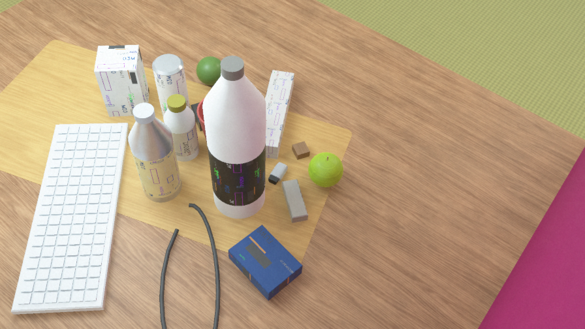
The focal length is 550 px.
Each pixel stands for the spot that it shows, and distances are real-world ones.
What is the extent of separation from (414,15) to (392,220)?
6.324 feet

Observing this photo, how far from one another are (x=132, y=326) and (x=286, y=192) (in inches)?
12.69

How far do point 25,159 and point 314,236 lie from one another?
0.531 m

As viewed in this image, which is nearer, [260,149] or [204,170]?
[260,149]

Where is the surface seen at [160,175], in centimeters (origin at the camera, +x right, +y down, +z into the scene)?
(-21.0, 1.7, 87.6)

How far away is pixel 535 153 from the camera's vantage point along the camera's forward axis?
3.415 feet

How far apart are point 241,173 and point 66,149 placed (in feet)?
1.177

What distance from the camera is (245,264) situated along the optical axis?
84.5 centimetres

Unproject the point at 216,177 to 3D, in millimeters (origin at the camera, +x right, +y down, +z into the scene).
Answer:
(-117, 20, 849)

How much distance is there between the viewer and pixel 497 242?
0.922 metres

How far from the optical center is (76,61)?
1128 mm

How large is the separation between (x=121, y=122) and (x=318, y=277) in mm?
477

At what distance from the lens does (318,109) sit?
1.081m

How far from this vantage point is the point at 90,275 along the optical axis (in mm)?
834

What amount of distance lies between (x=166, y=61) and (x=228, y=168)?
26.3cm

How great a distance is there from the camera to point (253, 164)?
816mm

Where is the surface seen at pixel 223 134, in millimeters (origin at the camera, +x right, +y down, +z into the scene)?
(-94, -41, 750)

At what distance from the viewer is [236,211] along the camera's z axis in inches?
35.73

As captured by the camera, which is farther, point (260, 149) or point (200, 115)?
point (200, 115)

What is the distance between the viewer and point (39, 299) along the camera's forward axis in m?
0.809
